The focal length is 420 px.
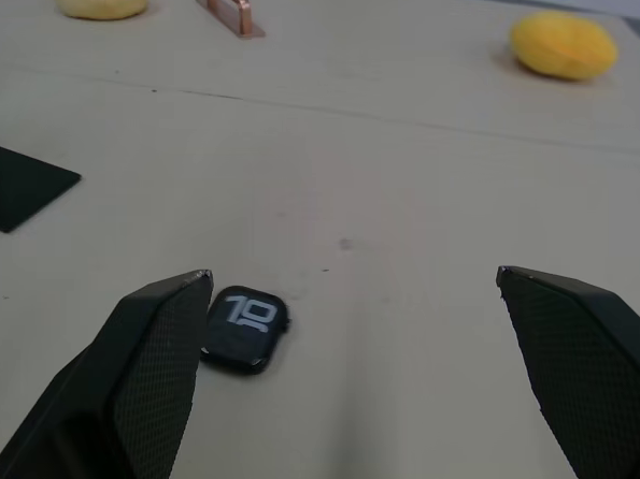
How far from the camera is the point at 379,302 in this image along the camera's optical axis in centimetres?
20.9

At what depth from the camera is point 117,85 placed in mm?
338

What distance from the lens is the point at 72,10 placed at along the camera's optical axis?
424 millimetres

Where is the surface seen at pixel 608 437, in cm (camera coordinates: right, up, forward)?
(4.5, -3.1, 6.7)

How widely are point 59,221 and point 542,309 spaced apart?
0.235 metres

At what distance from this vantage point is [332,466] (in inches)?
6.06

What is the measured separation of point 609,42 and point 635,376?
0.499 metres

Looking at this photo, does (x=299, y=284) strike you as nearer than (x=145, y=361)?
No

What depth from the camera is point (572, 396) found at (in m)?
0.075

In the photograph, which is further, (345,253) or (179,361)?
(345,253)

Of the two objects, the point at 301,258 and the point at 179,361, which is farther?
the point at 301,258

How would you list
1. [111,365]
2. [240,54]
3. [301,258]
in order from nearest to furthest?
1. [111,365]
2. [301,258]
3. [240,54]

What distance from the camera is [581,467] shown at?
0.241ft

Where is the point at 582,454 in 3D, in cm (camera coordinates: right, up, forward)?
(4.5, -3.7, 7.3)

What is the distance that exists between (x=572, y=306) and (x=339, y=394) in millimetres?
118

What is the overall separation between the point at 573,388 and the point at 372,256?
15.9 centimetres

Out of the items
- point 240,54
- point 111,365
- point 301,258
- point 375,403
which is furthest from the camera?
point 240,54

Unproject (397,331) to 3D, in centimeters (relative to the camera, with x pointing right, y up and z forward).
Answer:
(3.6, -4.3, 19.8)

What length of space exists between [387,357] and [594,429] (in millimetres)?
122

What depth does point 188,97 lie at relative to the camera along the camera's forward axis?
335mm

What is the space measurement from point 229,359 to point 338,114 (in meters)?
0.233

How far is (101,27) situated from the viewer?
42.5cm

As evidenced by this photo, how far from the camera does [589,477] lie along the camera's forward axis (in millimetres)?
71
